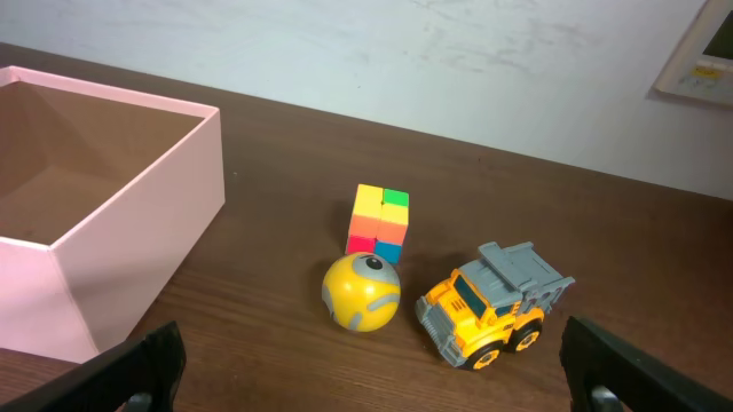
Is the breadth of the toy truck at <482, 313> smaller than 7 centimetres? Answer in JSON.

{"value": false}

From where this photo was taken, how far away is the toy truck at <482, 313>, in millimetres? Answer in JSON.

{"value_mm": 250}

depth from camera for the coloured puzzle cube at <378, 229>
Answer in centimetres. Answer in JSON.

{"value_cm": 32.4}

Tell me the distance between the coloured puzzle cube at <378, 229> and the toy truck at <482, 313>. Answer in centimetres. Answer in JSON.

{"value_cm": 11.3}

